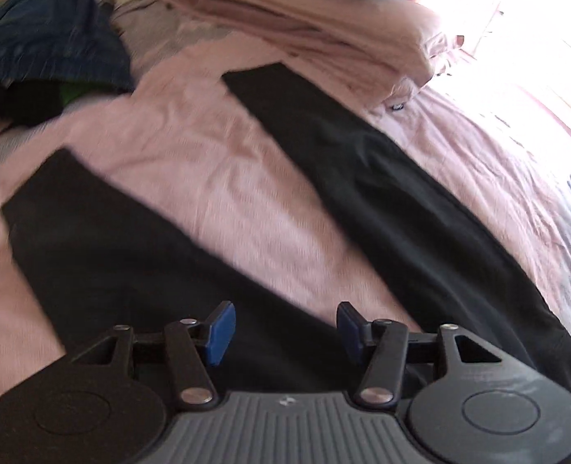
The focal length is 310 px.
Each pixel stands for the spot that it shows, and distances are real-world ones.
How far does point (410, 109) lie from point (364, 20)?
0.701 feet

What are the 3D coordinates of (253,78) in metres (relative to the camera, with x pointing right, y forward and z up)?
(-0.059, 0.514, 0.282)

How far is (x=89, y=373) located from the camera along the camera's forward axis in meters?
0.061

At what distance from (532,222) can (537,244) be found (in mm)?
53

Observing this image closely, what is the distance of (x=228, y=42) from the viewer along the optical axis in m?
0.598

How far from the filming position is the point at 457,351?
0.248ft

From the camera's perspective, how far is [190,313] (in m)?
0.252

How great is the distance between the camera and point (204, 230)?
0.325 meters

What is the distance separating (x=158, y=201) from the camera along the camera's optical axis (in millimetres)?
336

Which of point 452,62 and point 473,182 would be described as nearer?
point 473,182

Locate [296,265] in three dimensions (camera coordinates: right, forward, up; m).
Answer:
(0.011, 0.320, -0.035)

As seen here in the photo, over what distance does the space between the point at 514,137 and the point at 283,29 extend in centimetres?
65.2

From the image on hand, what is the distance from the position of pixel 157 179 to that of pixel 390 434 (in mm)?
381

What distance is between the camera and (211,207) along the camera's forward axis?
35.2 centimetres

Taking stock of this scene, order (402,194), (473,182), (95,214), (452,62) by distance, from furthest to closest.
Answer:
(452,62)
(473,182)
(402,194)
(95,214)

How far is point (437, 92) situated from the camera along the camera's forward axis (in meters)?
0.645

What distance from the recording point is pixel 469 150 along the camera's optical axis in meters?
0.543

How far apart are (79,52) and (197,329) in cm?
57.7

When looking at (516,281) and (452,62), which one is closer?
(516,281)

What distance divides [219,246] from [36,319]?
0.690 ft

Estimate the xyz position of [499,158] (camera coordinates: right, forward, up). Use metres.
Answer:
(0.481, 0.555, 0.172)

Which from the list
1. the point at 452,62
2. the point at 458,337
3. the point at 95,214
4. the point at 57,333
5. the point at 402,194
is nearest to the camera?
the point at 458,337

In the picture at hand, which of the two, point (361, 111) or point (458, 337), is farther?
point (361, 111)
